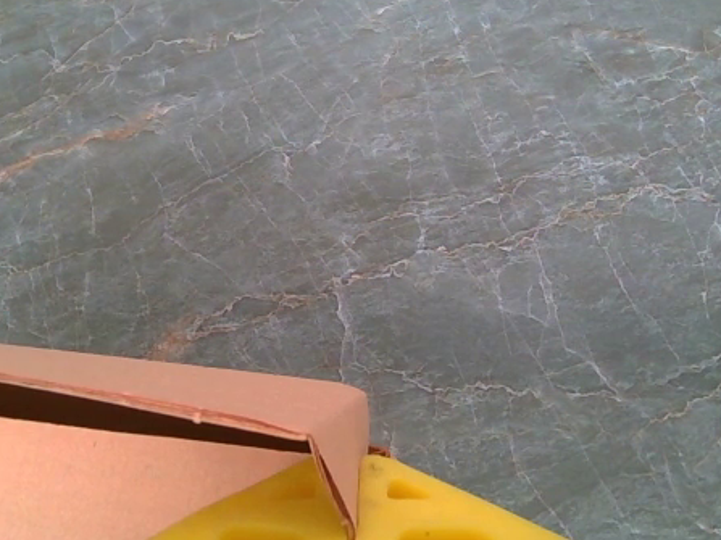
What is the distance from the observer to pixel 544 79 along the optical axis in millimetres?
247

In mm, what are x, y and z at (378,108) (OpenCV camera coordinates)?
(7, -65, 251)

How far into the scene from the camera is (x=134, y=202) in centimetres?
24.8

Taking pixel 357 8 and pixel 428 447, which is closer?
pixel 428 447

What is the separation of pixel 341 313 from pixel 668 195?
12.2 centimetres

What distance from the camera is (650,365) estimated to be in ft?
0.652

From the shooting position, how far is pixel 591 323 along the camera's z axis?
0.677 feet

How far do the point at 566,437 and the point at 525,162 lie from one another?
0.100 meters

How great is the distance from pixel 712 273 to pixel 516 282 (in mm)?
64

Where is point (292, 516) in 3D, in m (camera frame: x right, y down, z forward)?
(-0.008, 0.029, 0.074)

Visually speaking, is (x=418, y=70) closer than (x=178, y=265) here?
No

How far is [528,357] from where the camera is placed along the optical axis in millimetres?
205

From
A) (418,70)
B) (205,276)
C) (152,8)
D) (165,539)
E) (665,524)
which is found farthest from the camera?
(152,8)

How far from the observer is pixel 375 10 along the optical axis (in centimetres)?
27.2

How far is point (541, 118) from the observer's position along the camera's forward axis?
24.0cm

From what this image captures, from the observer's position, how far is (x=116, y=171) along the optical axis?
255mm

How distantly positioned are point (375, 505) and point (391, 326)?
5.44 inches
